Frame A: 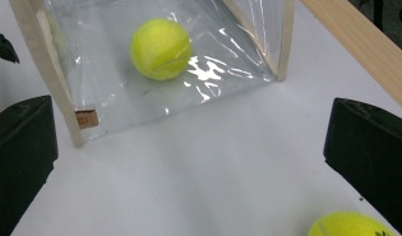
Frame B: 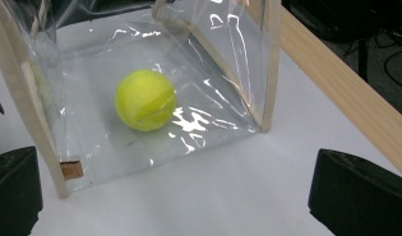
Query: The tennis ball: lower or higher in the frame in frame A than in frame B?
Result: higher
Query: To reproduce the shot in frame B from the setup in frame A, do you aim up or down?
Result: up
